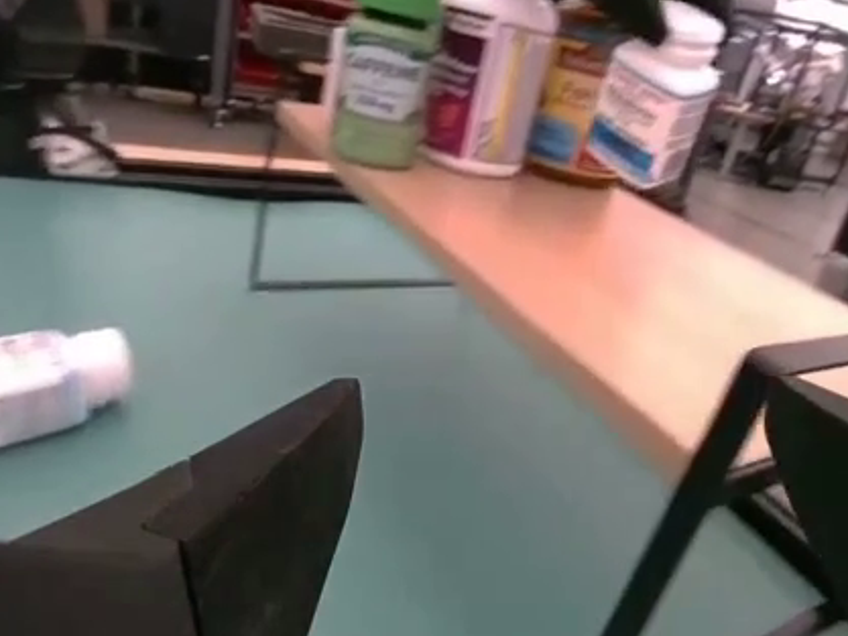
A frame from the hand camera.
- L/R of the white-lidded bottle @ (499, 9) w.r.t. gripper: Left
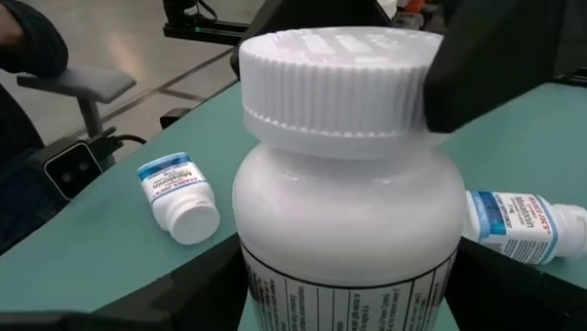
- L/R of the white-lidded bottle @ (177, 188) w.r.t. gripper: Left
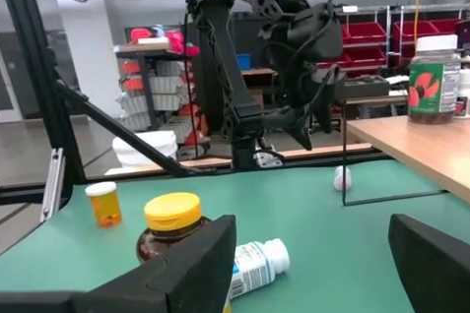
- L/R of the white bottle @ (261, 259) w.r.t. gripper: Left
